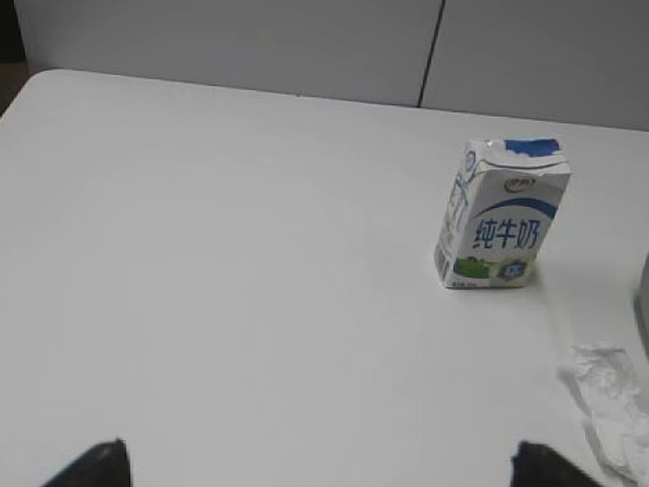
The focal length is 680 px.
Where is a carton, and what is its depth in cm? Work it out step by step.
Location: (512, 183)
Edge pixels: (476, 286), (524, 141)
Size in pixels = sqrt((524 - 476)^2 + (286 - 141)^2) = 153 px
Actual size ≈ 11.1 cm
Depth = focal length * actual size / size in pixels = 680 * 11.1 / 153 = 49.3 cm
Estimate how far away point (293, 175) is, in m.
0.609
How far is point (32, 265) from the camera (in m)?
0.503
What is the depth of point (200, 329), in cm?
47.3
